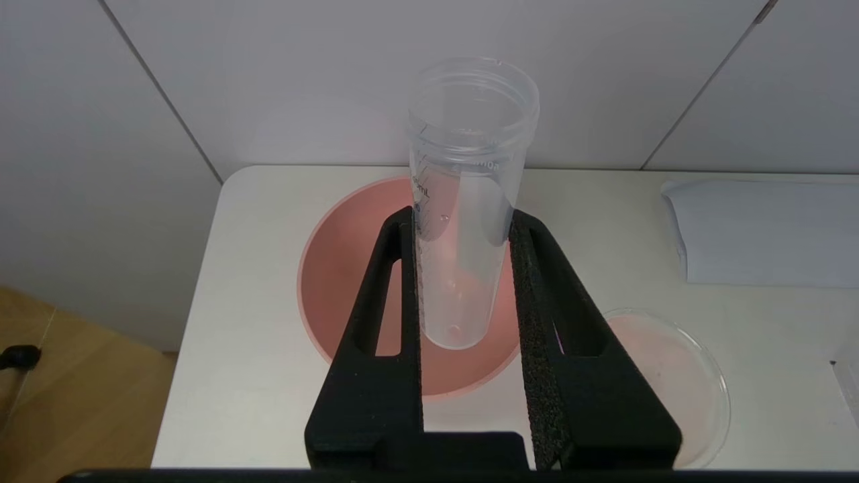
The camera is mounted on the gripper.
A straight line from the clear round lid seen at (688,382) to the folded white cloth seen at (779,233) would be 0.236 metres long.
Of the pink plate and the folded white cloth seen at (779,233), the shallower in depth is the pink plate.
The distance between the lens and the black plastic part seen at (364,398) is 0.072 metres.
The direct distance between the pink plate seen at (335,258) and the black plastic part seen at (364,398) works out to 0.239 metres.
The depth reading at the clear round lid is 0.230 metres.
